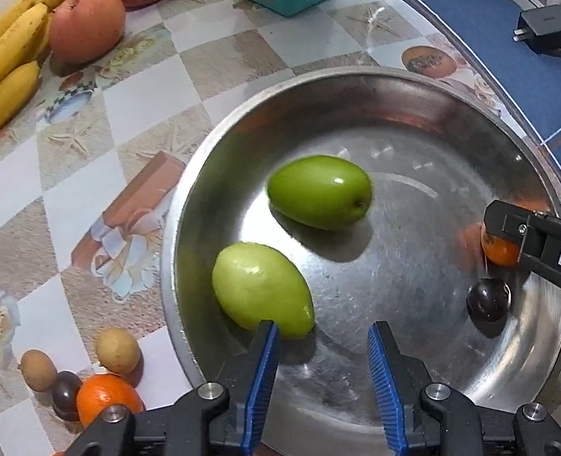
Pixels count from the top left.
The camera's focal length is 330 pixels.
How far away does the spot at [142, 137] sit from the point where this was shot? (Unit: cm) Around 20.1 cm
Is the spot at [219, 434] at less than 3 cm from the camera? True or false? False
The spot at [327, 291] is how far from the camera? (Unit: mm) Around 171 mm
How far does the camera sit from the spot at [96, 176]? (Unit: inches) Around 7.6 in
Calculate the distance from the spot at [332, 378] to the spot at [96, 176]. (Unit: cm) Around 19.1 cm
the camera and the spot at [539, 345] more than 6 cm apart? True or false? True
